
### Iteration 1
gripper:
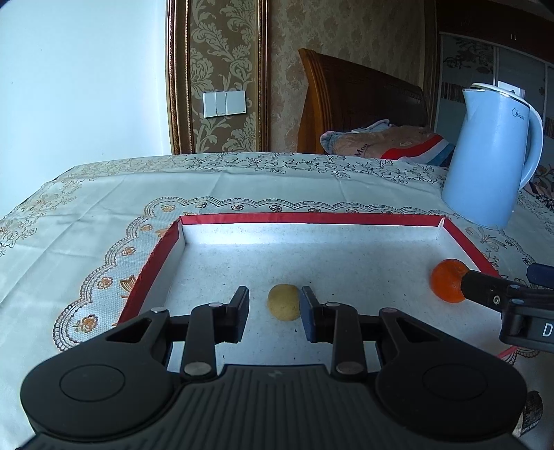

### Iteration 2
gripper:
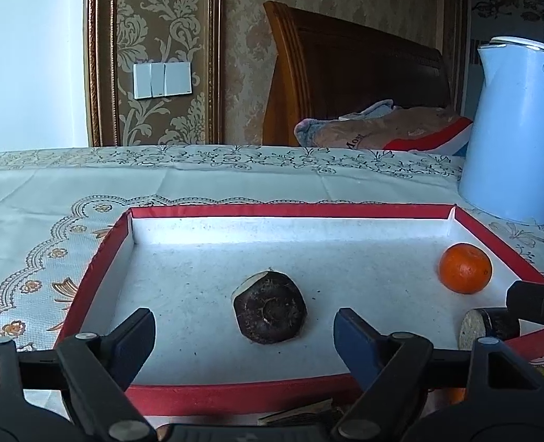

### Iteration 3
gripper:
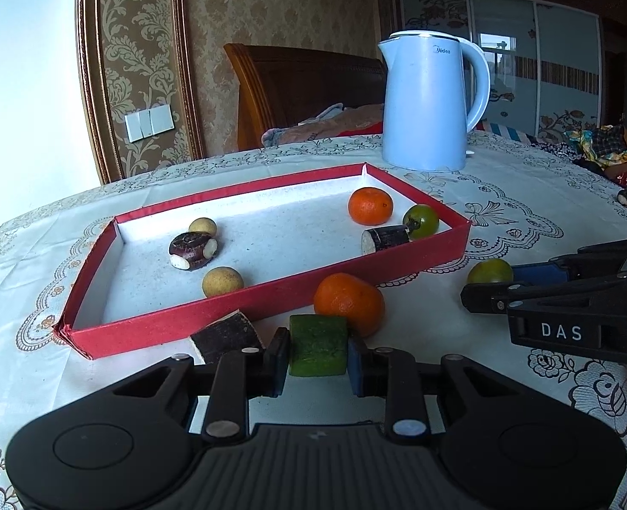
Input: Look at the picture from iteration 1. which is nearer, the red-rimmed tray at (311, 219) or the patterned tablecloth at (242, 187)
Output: The red-rimmed tray
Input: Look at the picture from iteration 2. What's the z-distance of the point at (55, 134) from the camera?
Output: ~820 millimetres
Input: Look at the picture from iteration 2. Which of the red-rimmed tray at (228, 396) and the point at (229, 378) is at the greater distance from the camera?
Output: The point at (229, 378)
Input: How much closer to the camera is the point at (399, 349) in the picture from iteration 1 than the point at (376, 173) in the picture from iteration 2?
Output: 497 millimetres
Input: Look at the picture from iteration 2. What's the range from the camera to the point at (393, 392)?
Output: ~72 millimetres
